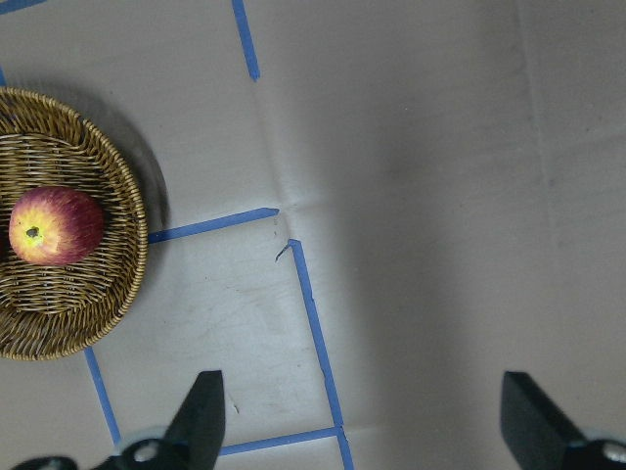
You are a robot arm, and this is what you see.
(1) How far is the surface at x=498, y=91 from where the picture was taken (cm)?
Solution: Roughly 40.8 cm
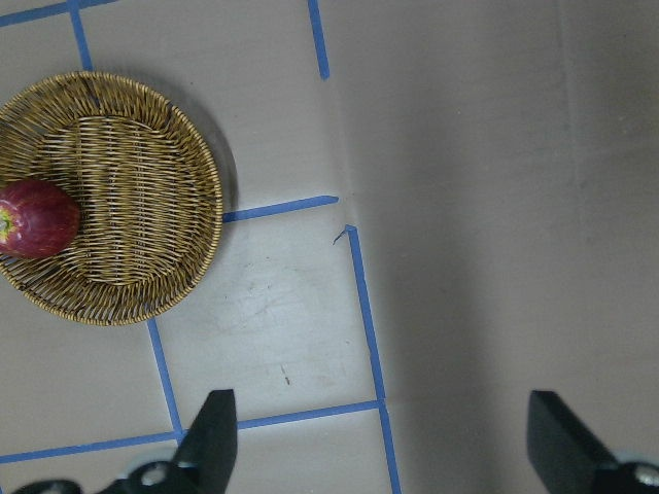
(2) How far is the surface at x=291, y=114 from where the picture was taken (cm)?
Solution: Roughly 49.4 cm
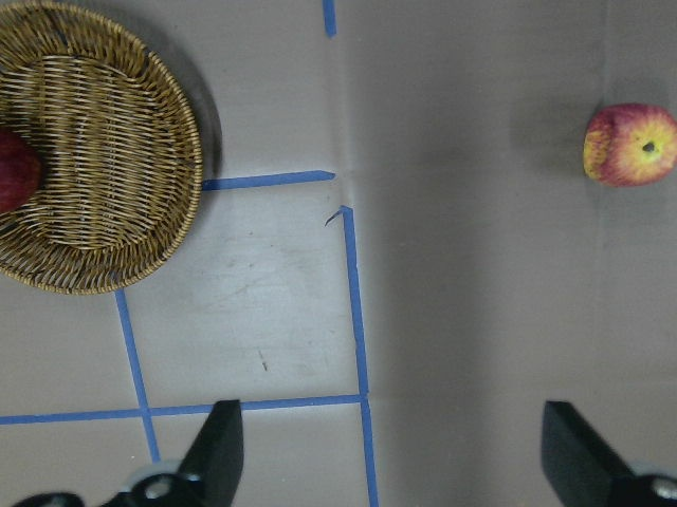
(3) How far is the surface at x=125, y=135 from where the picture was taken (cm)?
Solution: Roughly 45.3 cm
